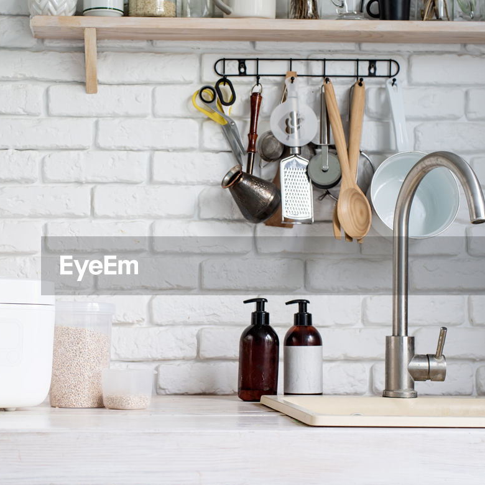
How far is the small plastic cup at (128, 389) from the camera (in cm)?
113.8
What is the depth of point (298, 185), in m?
1.458
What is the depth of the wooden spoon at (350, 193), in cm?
145.6
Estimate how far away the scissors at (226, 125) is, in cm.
150.6
